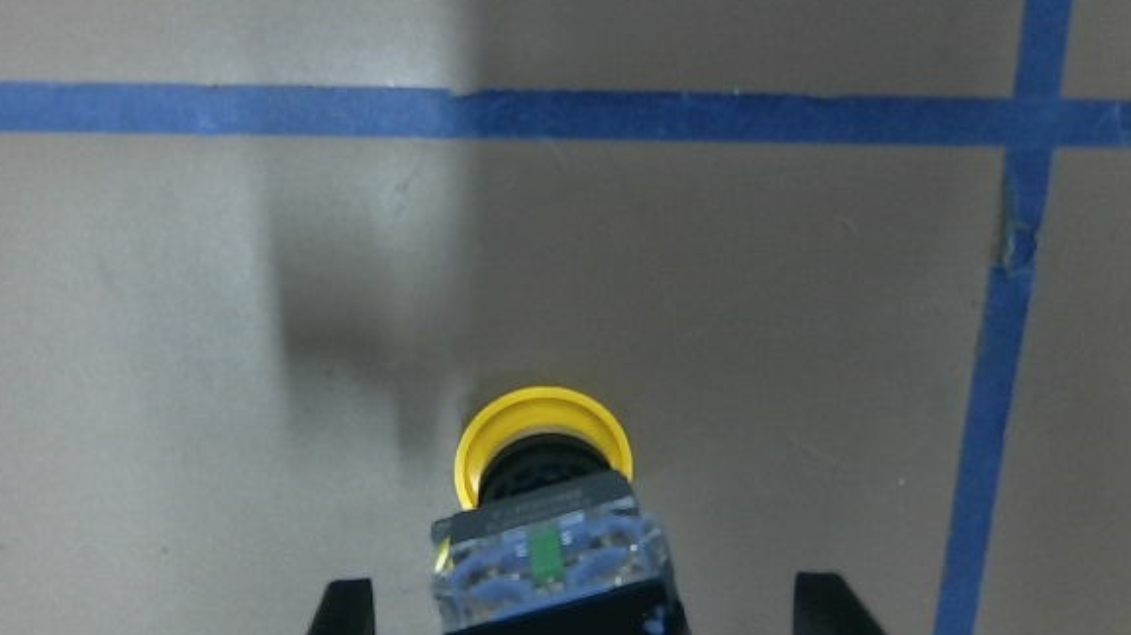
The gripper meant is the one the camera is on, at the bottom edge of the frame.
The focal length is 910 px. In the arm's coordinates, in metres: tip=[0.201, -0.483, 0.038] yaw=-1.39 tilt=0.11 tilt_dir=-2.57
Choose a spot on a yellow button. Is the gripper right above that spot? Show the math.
Yellow button: at (543, 559)
Spot straight below the gripper: (579, 613)
Offset right in the image ≈ -0.007 m
Offset up in the image ≈ 0.020 m
Image right, in the arm's axes = (cos(yaw), sin(yaw)) = (cos(-1.39), sin(-1.39)) = (0.180, -0.984)
Image up, in the arm's axes = (-sin(yaw), cos(yaw)) = (0.984, 0.180)
Move = offset right · image right + offset up · image up = -0.007 · (0.180, -0.984) + 0.020 · (0.984, 0.180) = (0.018, 0.010) m
Goal = tip + move = (0.201, -0.483) + (0.018, 0.010) = (0.219, -0.473) m
Distance to move = √(0.018² + 0.010²) = 0.021 m
Lined up (within 0.02 m)? 0.021 ≥ 0.02, so no
